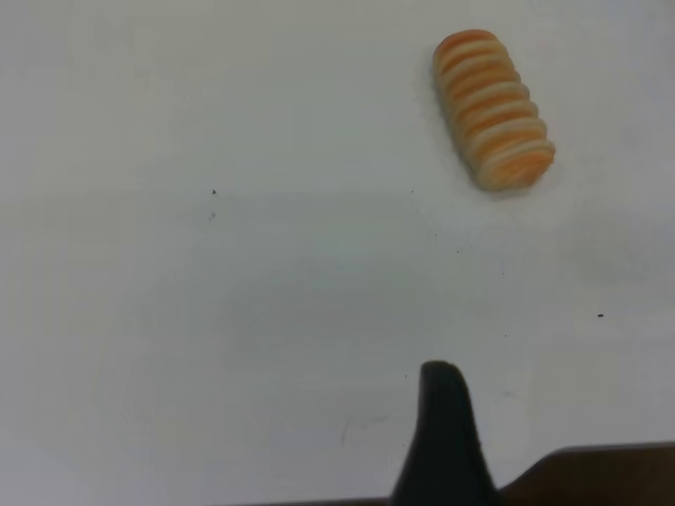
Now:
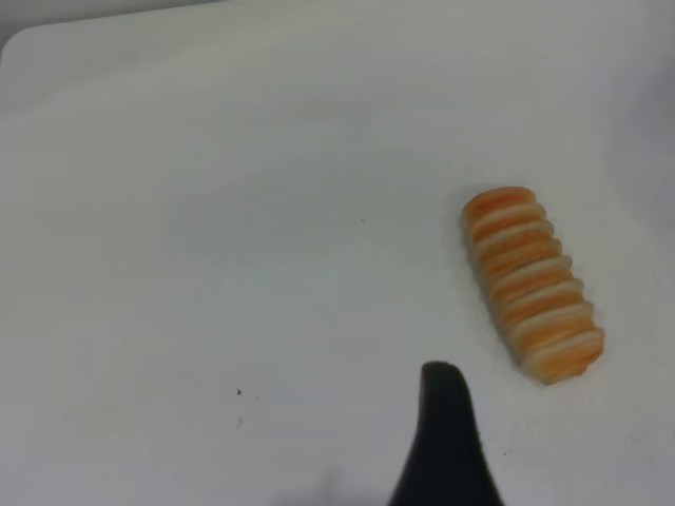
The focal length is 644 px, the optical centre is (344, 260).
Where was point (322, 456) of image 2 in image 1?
[289, 248]
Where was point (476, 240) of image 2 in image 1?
[443, 73]
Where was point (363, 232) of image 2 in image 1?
[341, 74]
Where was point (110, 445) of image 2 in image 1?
[88, 230]
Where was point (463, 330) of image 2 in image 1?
[427, 155]
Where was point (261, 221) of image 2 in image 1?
[246, 60]
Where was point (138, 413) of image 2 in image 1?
[118, 206]
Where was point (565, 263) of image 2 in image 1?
[523, 90]
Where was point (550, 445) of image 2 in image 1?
[499, 247]
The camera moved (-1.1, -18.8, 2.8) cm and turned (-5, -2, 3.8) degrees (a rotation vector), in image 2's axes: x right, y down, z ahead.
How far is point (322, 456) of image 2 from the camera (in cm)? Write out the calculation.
Match in image 1: (289, 248)
Lens distortion: small
With the camera's turn undone = (289, 248) rotated by (5, 2, -3.8) degrees = (309, 195)
Parallax in y = 195 - 456 = -261 px
Pixels from centre = 195 - 260 = -65 px
Depth = (focal length * move down - pixels from centre * move ahead) / parallax = (644 * (-18.8) - (-65) * 2.8) / (-261) = (-12107.2 - (-182)) / (-261) = -11925.2 / (-261) = 45.7 cm
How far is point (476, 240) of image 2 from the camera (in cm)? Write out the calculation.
Match in image 1: (443, 73)
Lens distortion: small
With the camera's turn undone = (443, 73) rotated by (5, 2, -3.8) degrees = (455, 2)
Parallax in y = 2 - 240 = -238 px
Pixels from centre = 2 - 260 = -258 px
Depth = (focal length * move down - pixels from centre * move ahead) / parallax = (644 * (-18.8) - (-258) * 2.8) / (-238) = (-12107.2 - (-722.4)) / (-238) = -11384.8 / (-238) = 47.8 cm
